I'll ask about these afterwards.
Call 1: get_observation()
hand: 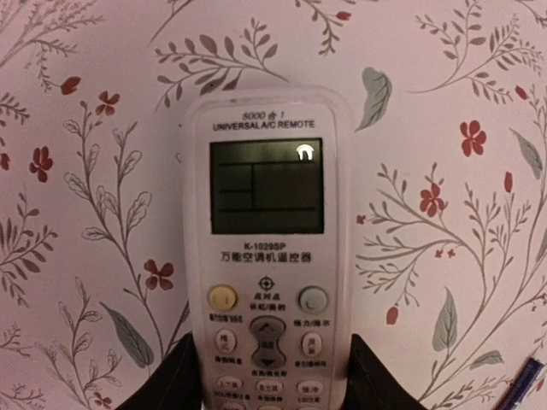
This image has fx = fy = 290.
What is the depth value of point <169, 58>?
10.6cm
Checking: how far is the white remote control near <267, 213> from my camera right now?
7.6cm
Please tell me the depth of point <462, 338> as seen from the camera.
10.8cm
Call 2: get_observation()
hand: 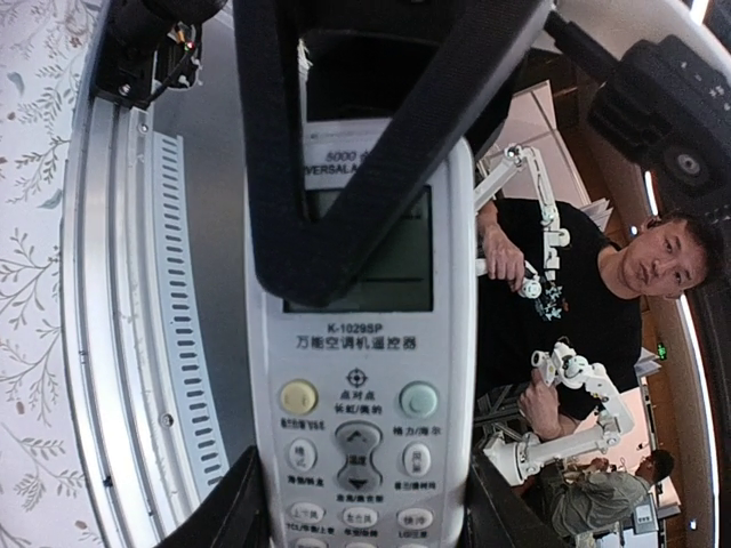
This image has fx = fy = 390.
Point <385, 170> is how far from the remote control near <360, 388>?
4.3cm
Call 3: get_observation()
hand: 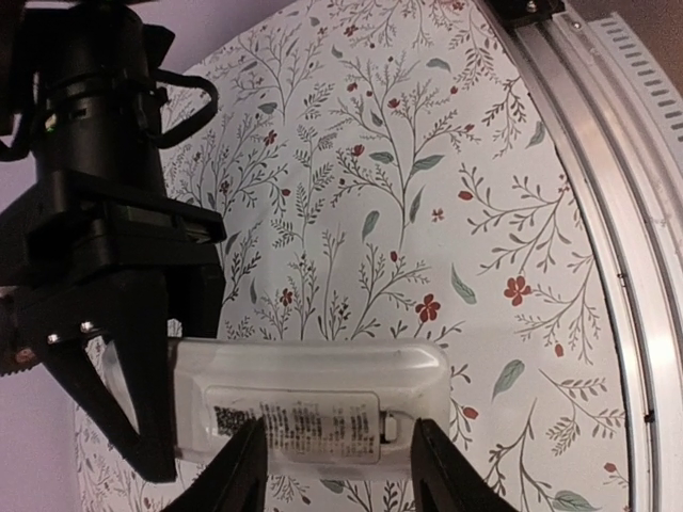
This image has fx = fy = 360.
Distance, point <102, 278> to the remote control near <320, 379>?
7.1cm
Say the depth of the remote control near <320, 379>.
10.3cm
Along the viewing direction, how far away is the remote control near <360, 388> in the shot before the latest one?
7.6cm
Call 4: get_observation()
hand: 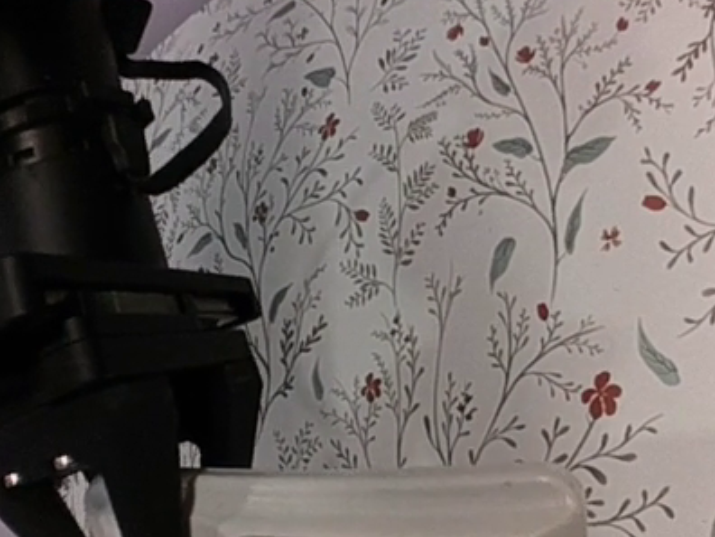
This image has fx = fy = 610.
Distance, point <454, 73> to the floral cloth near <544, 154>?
8.8cm
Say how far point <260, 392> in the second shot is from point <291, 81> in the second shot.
6.3cm
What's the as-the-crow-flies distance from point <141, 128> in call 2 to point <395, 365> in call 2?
37.9cm
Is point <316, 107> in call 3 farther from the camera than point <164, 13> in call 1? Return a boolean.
true
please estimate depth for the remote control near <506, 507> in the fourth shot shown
11.5cm
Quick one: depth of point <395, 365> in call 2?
7.6cm
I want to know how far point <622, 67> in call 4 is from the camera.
27.8cm
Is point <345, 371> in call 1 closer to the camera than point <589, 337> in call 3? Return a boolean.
true
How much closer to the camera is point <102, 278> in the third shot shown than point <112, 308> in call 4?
3.7cm
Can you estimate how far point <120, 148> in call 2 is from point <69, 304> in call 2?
15.8cm
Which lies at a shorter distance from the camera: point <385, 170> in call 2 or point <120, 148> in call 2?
point <385, 170> in call 2
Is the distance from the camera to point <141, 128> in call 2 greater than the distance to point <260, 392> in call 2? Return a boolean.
true
